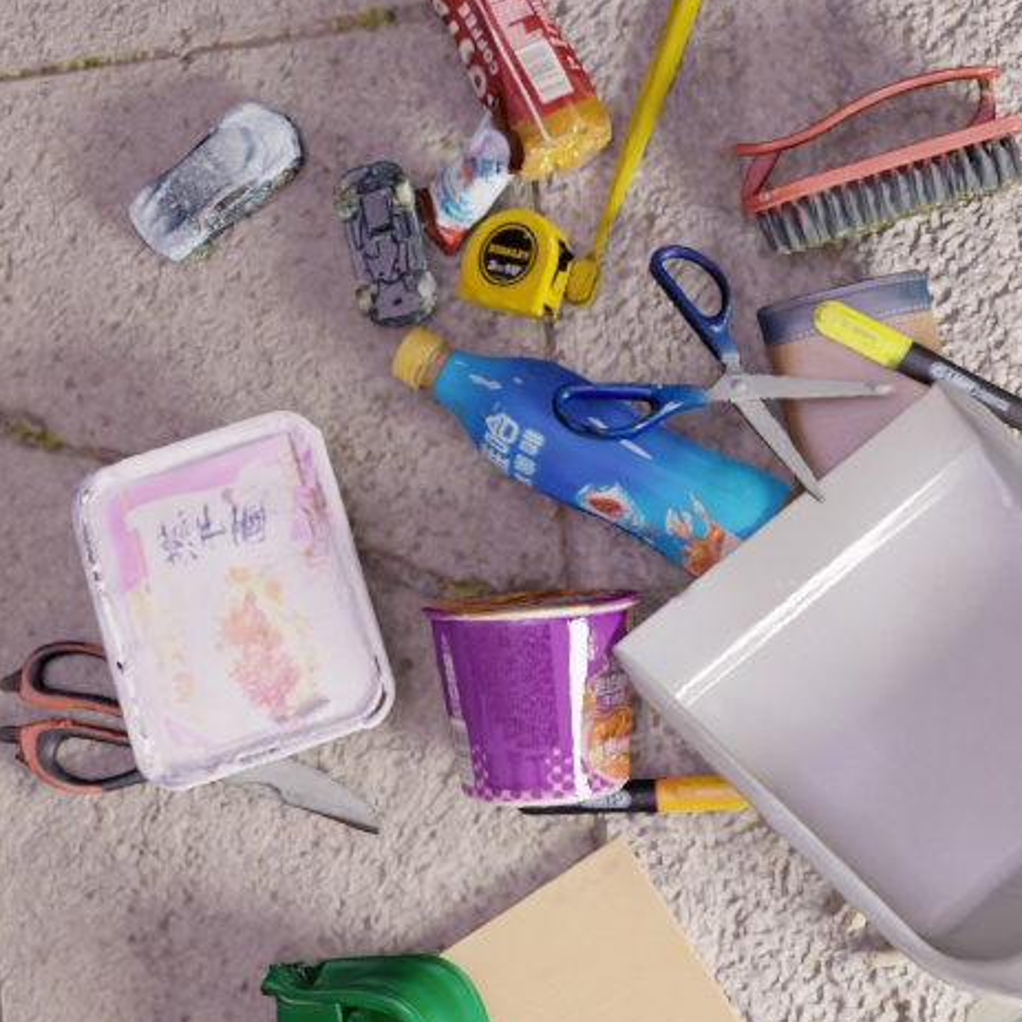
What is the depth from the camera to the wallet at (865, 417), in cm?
104.4
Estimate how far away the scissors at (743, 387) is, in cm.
101.8
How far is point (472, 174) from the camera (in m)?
1.050
